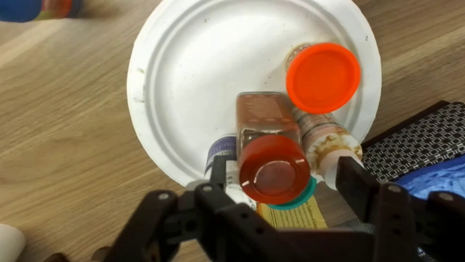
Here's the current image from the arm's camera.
Q1. how wide would u say the red lid located at (275, 168) is
A) 41 mm
B) 24 mm
C) 8 mm
D) 14 mm
A1. A) 41 mm

